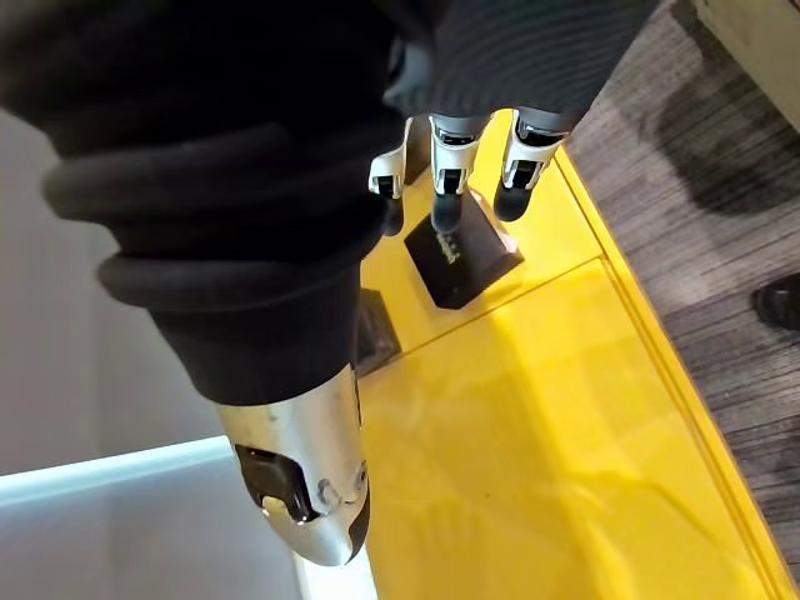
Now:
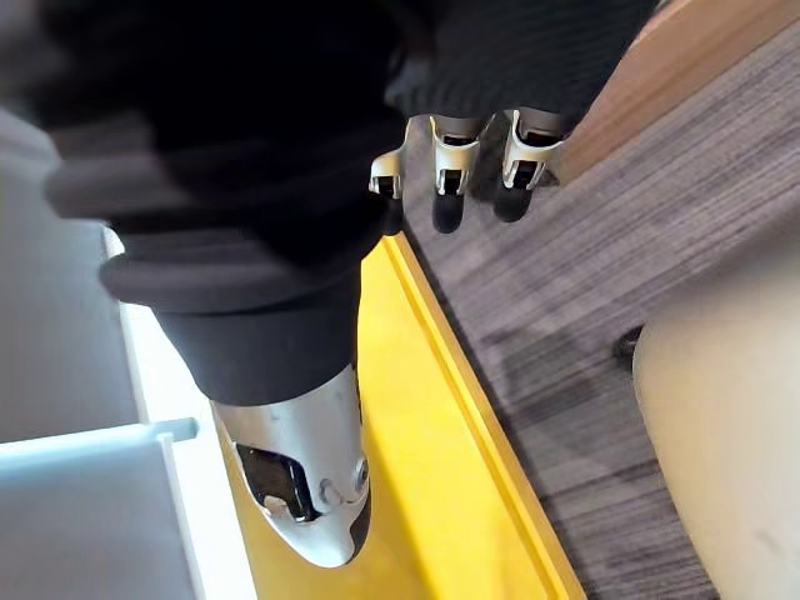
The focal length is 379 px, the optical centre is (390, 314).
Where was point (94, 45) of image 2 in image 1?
on the gripper
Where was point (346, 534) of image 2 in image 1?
on the gripper
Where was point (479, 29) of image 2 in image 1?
on the gripper
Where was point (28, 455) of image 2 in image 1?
[154, 467]
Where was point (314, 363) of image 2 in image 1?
on the gripper
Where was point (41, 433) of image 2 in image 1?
[167, 443]
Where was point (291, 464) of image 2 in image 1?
on the gripper
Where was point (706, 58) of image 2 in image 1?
out of view
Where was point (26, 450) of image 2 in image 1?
[153, 461]
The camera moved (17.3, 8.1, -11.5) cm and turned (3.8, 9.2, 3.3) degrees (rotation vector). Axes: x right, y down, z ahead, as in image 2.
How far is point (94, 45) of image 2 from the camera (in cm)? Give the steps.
In image 1: it moves with the camera, so can't triangulate
Depth ≈ 3.4 cm
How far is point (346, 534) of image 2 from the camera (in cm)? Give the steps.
In image 1: it moves with the camera, so can't triangulate
Depth ≈ 7.8 cm
